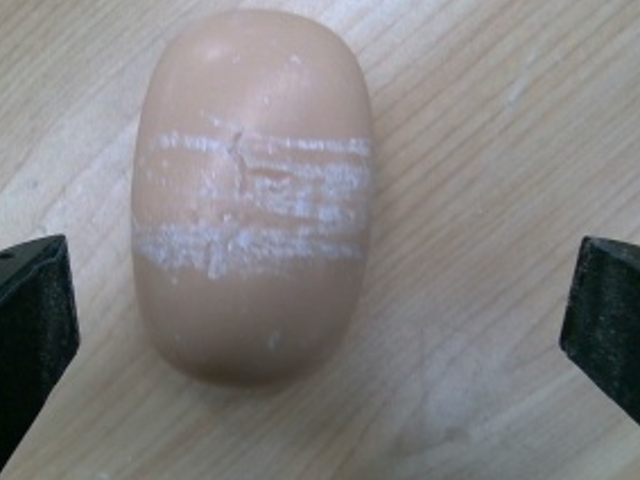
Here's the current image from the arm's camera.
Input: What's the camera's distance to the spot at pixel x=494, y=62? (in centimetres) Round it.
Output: 14 centimetres, roughly.
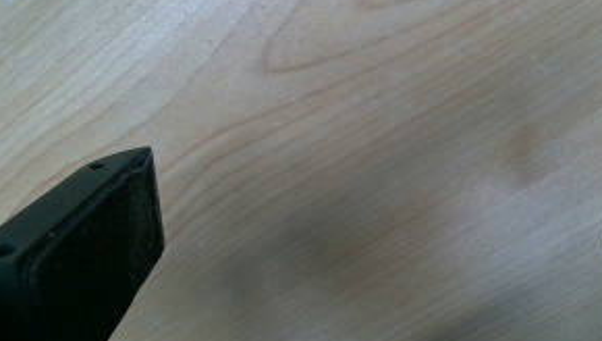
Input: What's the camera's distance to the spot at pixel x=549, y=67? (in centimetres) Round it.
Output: 10 centimetres, roughly.
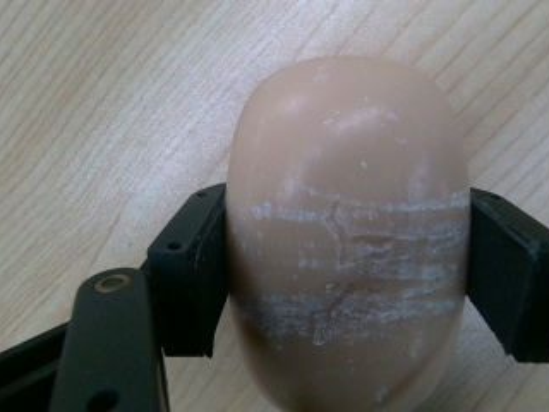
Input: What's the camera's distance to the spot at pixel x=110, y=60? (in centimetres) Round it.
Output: 10 centimetres, roughly.
